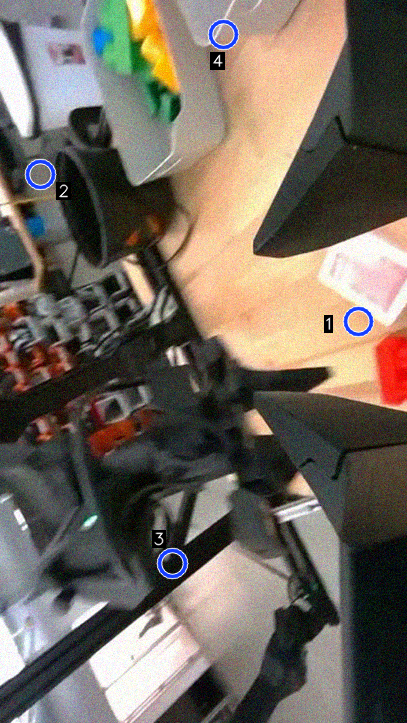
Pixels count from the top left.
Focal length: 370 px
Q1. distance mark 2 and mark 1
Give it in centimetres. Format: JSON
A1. {"value_cm": 358.3}

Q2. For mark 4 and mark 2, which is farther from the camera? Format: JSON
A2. {"value": "mark 2"}

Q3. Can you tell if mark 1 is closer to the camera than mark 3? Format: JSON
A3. {"value": true}

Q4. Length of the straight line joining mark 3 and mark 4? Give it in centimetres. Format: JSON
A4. {"value_cm": 66.2}

